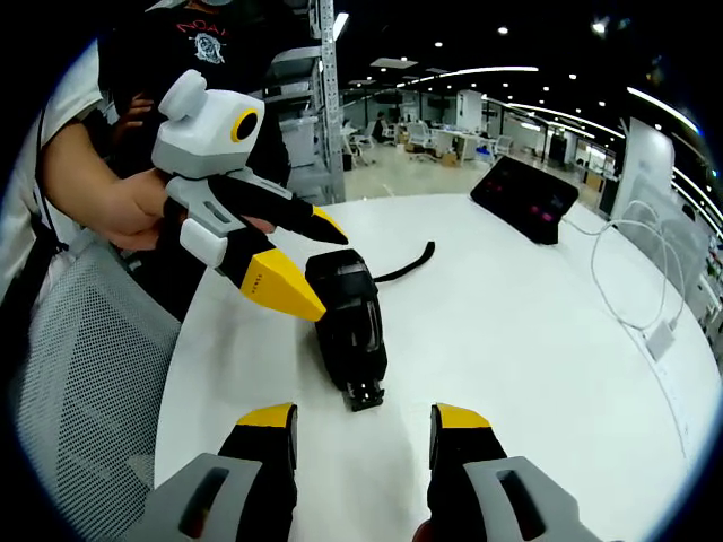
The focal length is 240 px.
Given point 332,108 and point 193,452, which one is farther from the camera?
point 332,108

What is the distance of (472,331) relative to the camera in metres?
0.215

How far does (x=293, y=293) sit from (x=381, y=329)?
0.067 meters

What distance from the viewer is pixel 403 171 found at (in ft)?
10.576

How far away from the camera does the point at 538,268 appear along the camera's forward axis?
11.36 inches

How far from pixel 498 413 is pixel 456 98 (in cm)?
591.6

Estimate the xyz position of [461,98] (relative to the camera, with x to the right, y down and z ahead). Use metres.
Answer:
(2.073, -4.092, 3.674)

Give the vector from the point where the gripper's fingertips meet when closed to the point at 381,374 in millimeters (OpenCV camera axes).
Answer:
(7, 3, 44)

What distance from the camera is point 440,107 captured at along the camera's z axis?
13.488ft

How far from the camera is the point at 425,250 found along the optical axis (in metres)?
0.312

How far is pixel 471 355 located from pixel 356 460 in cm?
13.2

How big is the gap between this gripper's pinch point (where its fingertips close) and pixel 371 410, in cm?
5.0

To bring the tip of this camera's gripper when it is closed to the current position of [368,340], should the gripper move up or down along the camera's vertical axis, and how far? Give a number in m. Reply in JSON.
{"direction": "up", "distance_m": 0.027}

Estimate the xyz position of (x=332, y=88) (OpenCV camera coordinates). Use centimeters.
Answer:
(-11.4, -68.5, 60.7)

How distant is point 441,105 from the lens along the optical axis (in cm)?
406.6

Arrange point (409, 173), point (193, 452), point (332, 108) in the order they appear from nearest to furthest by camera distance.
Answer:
point (193, 452) < point (332, 108) < point (409, 173)

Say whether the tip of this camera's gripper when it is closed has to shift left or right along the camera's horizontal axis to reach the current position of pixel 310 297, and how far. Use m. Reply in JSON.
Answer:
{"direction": "left", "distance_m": 0.034}

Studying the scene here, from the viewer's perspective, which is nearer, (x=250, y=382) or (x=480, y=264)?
(x=250, y=382)

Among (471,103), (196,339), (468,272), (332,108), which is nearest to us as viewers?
(196,339)

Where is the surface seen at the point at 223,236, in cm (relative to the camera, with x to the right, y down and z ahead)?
(-7.7, -2.7, 11.0)

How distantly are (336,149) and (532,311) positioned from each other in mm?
849

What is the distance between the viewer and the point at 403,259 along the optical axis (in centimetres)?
30.8

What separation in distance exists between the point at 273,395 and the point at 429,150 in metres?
4.733

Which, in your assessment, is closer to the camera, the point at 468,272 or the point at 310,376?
the point at 310,376

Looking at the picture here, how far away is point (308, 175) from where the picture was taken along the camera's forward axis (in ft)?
3.104

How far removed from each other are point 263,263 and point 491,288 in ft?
0.821

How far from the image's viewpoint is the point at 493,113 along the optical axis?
3.663 m
